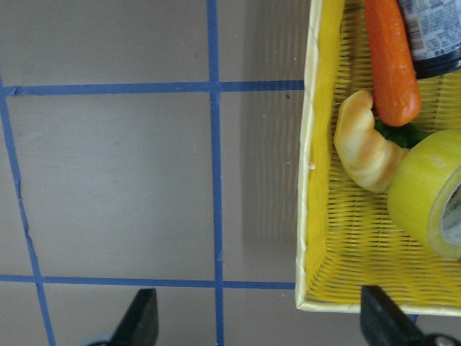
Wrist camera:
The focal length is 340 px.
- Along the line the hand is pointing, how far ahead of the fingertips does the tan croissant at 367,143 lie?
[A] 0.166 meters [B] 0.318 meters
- A
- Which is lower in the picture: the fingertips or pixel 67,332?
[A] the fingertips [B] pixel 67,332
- B
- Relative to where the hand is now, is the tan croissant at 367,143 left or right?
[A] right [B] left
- A
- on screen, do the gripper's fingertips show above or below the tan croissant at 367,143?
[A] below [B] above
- A
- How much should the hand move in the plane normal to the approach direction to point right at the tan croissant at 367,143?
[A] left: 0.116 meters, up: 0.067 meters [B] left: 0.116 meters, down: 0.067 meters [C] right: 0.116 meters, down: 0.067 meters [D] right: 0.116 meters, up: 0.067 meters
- D
